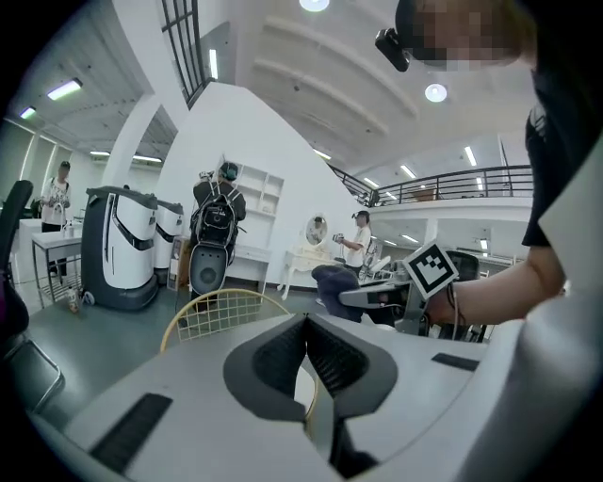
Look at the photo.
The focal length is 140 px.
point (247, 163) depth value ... 207.1 centimetres.
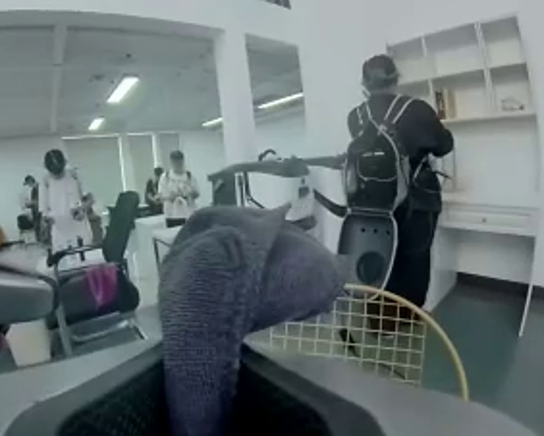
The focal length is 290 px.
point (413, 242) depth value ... 155.7 centimetres.
